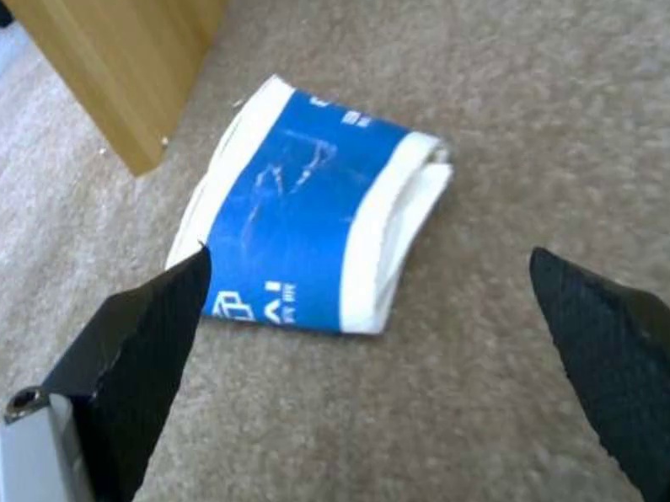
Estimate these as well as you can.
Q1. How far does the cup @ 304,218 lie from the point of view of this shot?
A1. 177 mm

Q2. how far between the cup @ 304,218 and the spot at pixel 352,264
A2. 31 mm

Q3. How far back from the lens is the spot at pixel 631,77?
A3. 170 mm

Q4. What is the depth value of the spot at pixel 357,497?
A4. 130 mm

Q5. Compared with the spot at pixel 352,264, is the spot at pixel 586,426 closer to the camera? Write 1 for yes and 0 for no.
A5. 1

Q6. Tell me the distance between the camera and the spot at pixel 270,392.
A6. 165 mm

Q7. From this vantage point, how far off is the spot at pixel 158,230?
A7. 267 mm

